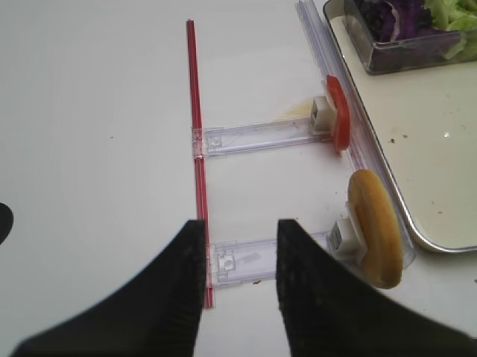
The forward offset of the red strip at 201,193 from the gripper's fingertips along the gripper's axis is 23.5 centimeters.
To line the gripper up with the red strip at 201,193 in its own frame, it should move 3.7 centimeters left and 9.8 centimeters down.
